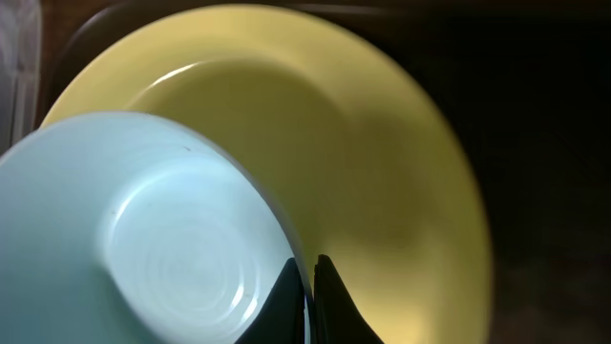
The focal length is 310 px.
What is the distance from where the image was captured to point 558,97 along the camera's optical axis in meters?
0.107

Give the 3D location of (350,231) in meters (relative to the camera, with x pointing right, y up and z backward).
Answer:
(0.018, -0.023, -0.118)

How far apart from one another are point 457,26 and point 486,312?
0.104 metres

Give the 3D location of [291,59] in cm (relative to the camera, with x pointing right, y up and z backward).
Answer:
(-0.4, 4.4, -12.3)

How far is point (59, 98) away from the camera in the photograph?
5.54 inches

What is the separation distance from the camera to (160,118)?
0.129m

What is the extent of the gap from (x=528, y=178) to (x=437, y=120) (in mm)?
37

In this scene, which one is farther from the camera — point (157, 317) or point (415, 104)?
point (157, 317)

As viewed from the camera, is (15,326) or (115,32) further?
(115,32)

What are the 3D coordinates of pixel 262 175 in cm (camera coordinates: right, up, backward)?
(-1.6, -0.2, -12.6)

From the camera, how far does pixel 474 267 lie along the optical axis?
0.357 feet

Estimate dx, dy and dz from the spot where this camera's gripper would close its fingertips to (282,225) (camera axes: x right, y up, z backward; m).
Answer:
(-0.008, 0.013, -0.027)

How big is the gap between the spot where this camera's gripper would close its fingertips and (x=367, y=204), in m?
0.040

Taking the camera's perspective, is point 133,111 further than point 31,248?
Yes

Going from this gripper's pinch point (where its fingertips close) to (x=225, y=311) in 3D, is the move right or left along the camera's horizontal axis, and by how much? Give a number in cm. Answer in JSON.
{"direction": "left", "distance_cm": 3.2}

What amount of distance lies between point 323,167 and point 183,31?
0.083 meters

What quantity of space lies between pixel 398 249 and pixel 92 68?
0.152 m

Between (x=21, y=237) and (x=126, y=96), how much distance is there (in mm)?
66

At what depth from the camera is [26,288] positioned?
10.9 cm

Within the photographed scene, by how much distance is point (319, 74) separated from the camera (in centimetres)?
12.1

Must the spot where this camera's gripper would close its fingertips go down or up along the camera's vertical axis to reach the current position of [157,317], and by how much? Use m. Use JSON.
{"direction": "down", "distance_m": 0.029}

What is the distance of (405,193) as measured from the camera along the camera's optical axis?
0.114m

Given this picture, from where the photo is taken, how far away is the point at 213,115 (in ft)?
0.430

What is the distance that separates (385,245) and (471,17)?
0.090m

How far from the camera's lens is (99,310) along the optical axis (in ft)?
0.414
